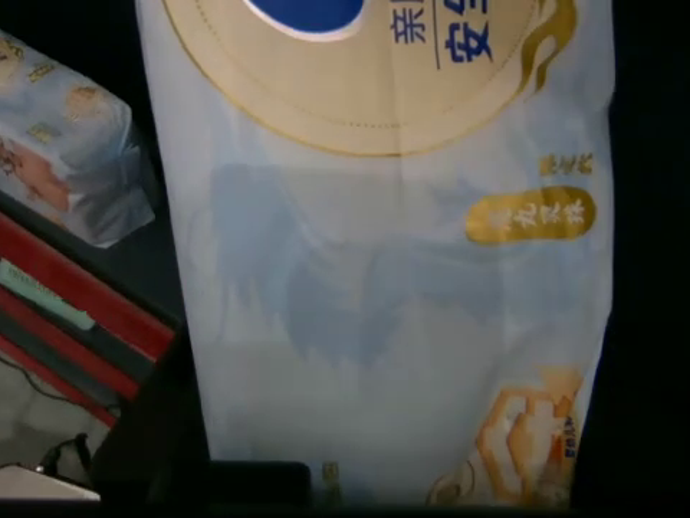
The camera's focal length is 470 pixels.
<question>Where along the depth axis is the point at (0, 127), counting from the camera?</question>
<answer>11.7 inches</answer>
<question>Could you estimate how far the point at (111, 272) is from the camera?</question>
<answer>14.8 inches</answer>
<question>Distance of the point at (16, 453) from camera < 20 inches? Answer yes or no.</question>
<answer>no</answer>
